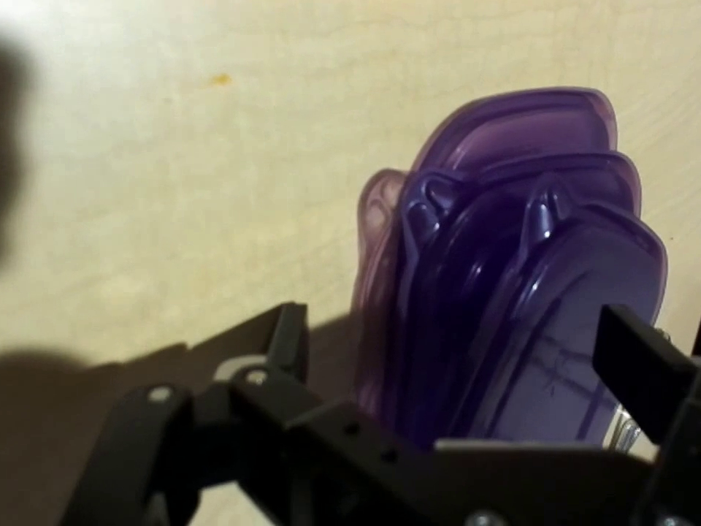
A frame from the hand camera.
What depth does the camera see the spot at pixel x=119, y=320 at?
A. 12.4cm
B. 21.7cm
A. 12.4cm
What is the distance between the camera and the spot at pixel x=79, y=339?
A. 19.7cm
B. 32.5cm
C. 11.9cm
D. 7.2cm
C. 11.9cm
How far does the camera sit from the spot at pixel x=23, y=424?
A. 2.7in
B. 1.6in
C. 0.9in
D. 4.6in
D. 4.6in
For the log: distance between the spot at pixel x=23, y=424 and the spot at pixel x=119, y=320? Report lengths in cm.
2.9cm
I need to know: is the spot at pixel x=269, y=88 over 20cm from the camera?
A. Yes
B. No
B. No
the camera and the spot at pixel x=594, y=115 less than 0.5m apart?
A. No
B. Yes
B. Yes
